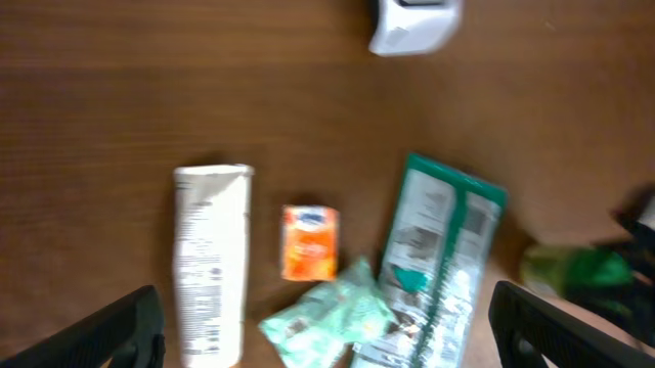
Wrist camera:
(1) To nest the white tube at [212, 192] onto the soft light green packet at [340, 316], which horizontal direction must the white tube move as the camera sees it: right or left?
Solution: Right.
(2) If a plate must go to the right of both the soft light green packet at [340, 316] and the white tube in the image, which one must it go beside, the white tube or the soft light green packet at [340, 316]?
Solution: The soft light green packet.
